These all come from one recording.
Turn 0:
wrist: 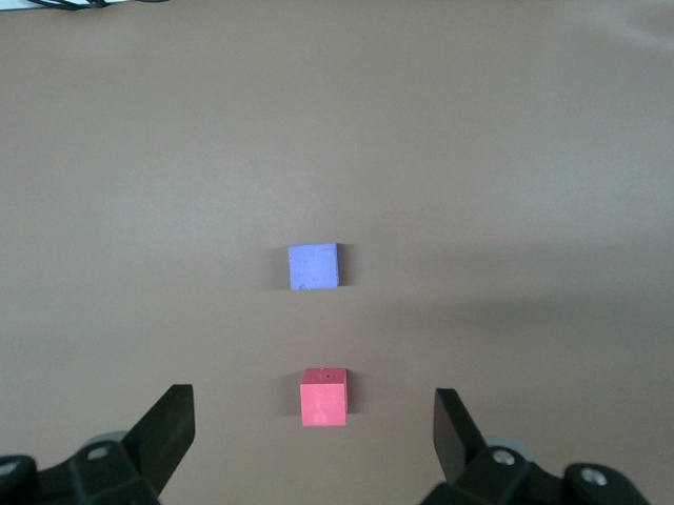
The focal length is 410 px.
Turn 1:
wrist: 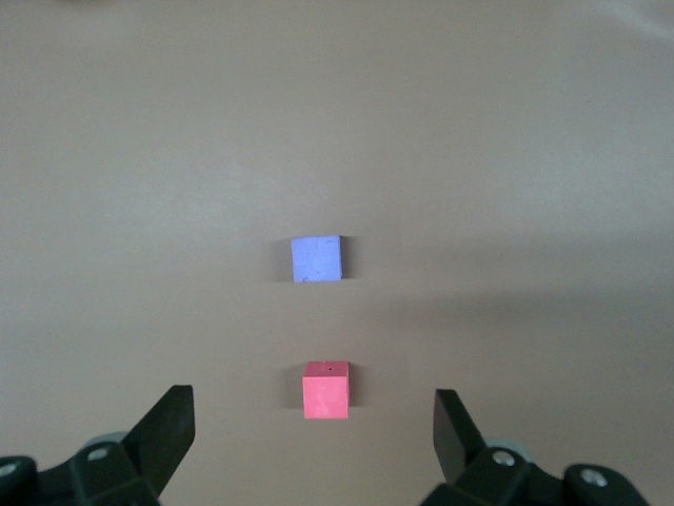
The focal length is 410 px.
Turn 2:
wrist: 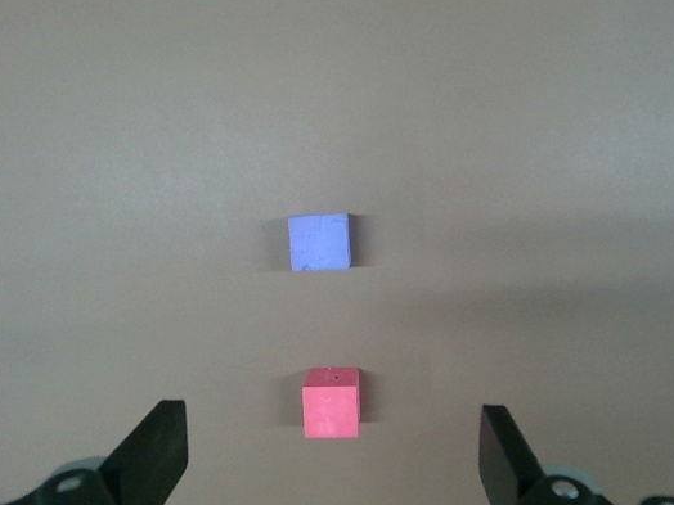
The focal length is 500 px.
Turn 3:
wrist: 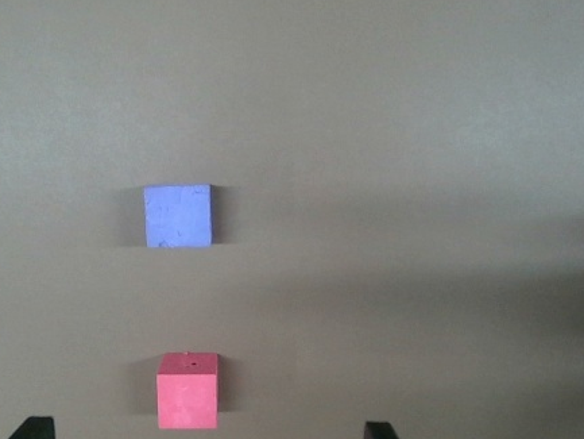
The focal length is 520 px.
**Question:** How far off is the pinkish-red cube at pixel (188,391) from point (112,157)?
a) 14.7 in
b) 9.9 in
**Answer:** b) 9.9 in

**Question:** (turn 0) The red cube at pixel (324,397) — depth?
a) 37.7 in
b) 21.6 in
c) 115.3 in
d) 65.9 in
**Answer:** b) 21.6 in

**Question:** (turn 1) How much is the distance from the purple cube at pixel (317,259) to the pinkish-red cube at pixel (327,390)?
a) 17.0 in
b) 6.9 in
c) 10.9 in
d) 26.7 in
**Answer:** b) 6.9 in

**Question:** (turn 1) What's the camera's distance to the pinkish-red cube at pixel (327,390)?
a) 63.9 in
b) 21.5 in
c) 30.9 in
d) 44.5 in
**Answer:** b) 21.5 in

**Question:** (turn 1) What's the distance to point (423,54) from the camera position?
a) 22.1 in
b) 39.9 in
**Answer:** a) 22.1 in

